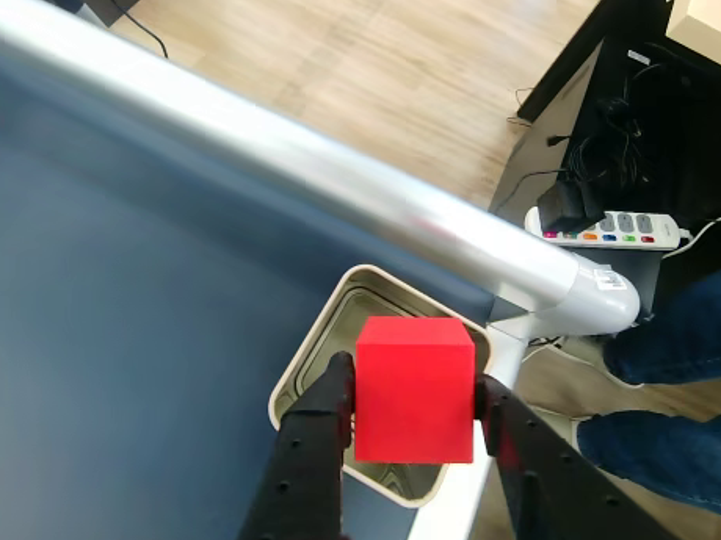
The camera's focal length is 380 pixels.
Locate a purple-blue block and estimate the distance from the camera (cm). There isn't a purple-blue block in this view.
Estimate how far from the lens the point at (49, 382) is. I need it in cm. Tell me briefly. Around 21.3 centimeters.
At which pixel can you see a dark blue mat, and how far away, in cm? (76, 326), 21.6 centimeters
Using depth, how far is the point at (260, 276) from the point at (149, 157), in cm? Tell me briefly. About 9.0 centimeters.
